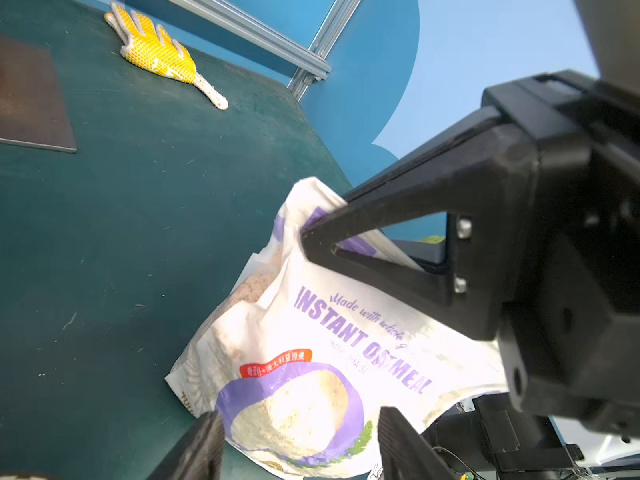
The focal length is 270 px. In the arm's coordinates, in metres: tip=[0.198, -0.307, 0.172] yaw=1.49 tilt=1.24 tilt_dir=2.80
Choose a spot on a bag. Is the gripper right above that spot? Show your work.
Bag: at (311, 351)
Where the gripper would land: (171, 454)
Gap right in the picture ~ 0.019 m
Gap up in the picture ~ 0.031 m
Picture right, in the arm's axes = (cos(yaw), sin(yaw)) = (cos(1.49), sin(1.49)) = (0.081, 0.997)
Picture up, in the arm's axes = (-sin(yaw), cos(yaw)) = (-0.997, 0.081)
Move = gap right * picture right + gap up * picture up = 0.019 * (0.081, 0.997) + 0.031 * (-0.997, 0.081) = (-0.029, 0.021) m
New position = tip + move = (0.198, -0.307) + (-0.029, 0.021) = (0.169, -0.286) m
Distance to move = sqrt((-0.029)**2 + 0.021**2) = 0.036 m
Lined up (within 0.02 m)? 0.036 >= 0.02, so no
